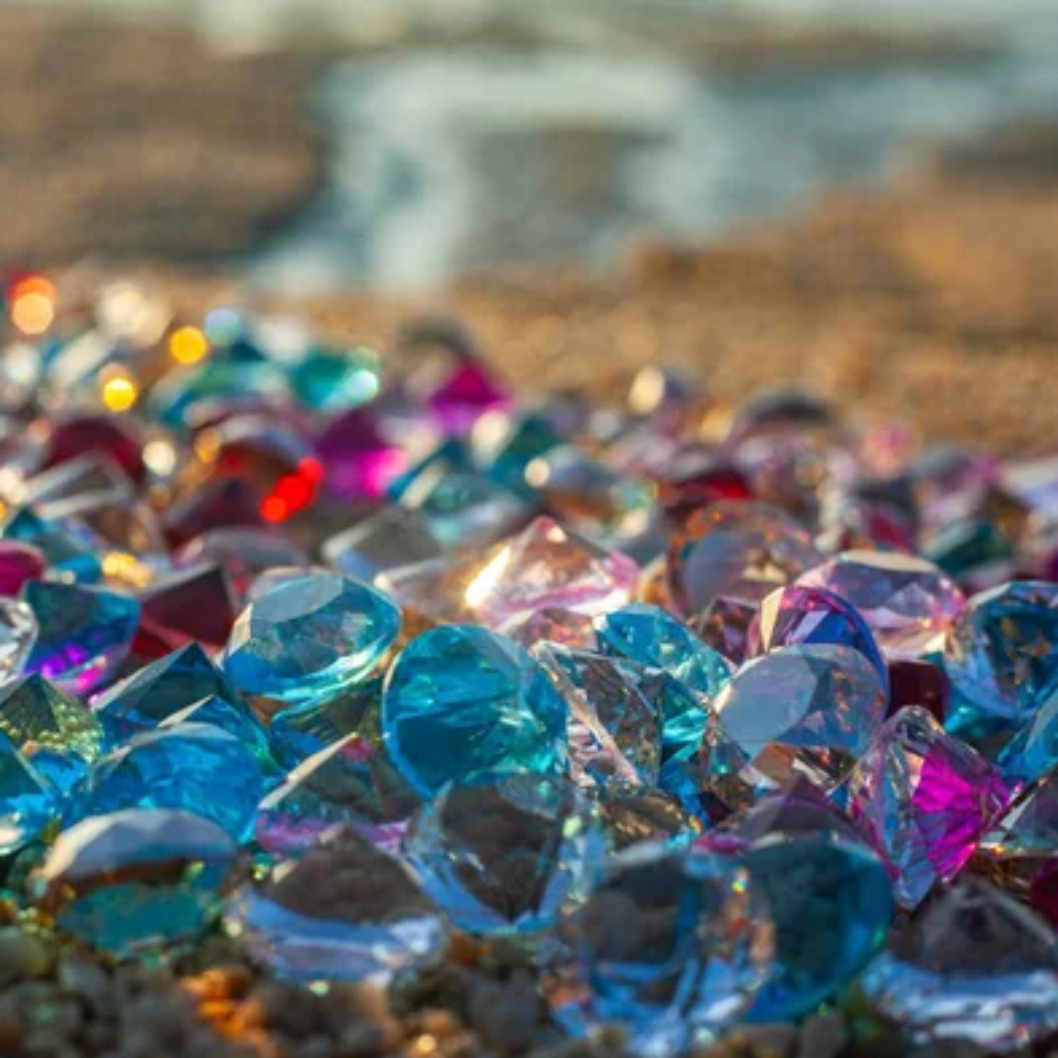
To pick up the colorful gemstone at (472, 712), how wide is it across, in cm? 1.8 centimeters
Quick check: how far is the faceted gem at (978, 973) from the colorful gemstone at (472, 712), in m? Roughly 0.054 meters.
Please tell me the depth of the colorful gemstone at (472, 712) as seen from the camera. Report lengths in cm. It's about 25.5 centimeters away.
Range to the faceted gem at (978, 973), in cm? 23.3 centimeters from the camera.
